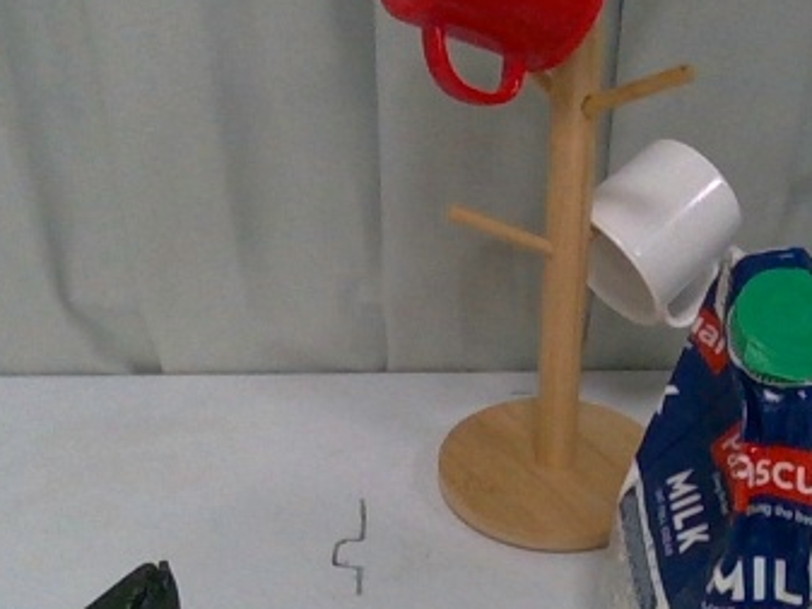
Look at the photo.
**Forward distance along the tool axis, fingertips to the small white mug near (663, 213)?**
346 millimetres.

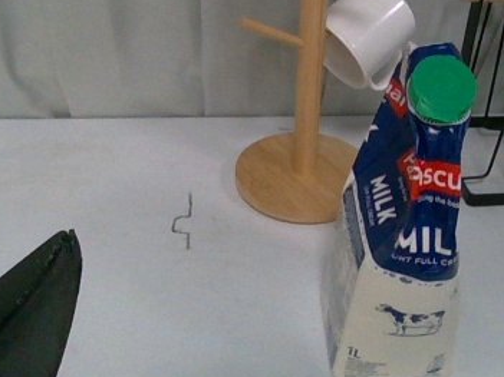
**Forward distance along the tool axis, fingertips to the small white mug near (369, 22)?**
345 millimetres.

